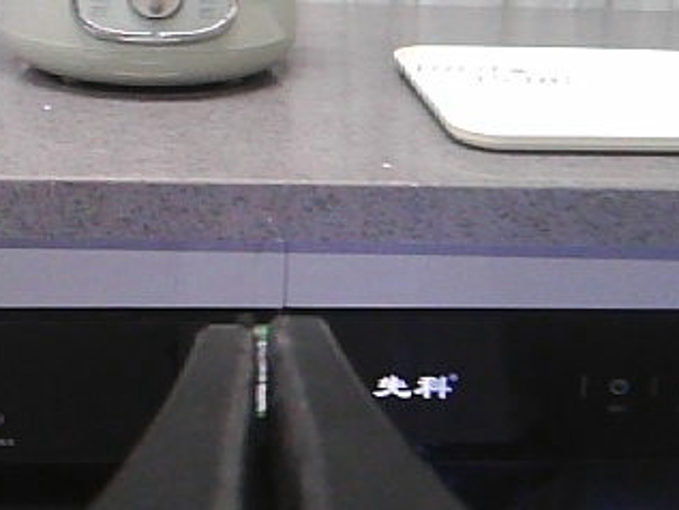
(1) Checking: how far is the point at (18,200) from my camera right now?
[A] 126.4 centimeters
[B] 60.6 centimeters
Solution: B
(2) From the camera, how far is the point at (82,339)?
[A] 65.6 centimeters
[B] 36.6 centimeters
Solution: A
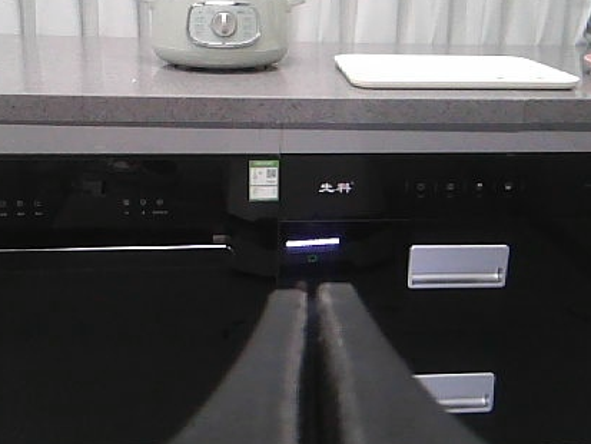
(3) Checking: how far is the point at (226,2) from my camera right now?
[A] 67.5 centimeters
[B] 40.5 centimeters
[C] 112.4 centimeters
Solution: C
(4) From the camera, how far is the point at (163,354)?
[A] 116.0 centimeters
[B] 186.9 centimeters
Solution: A
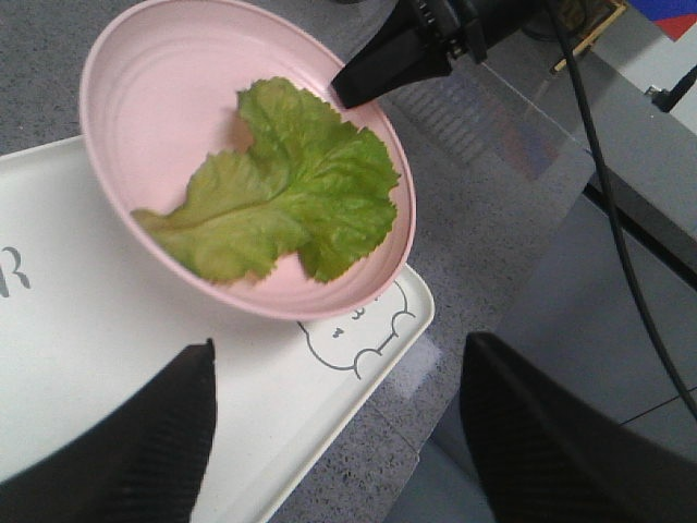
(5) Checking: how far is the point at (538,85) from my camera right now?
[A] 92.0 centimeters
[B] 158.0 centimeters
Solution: A
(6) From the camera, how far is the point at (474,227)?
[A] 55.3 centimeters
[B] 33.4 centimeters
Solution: A
